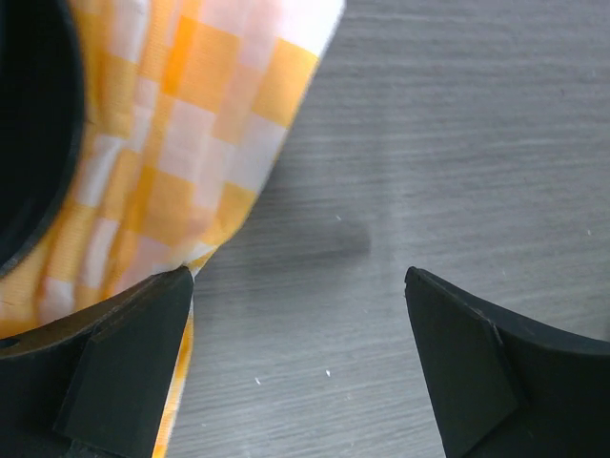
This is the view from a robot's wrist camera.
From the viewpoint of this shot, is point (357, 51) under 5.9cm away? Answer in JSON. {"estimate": false}
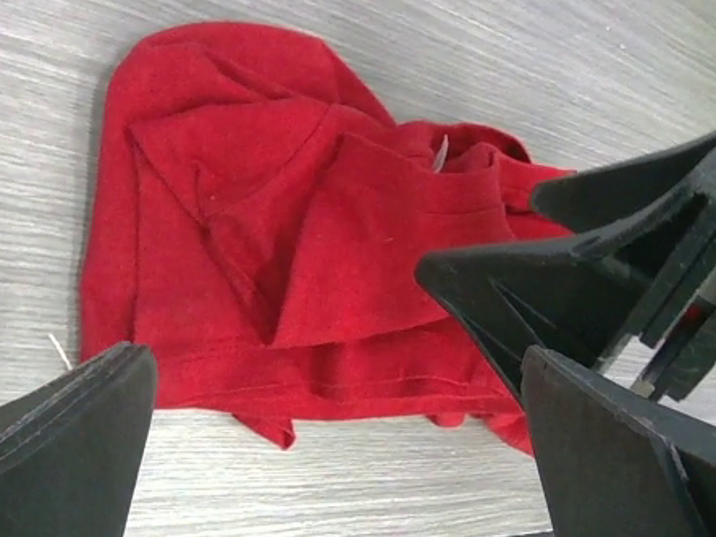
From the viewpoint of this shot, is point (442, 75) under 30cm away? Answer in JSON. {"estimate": false}
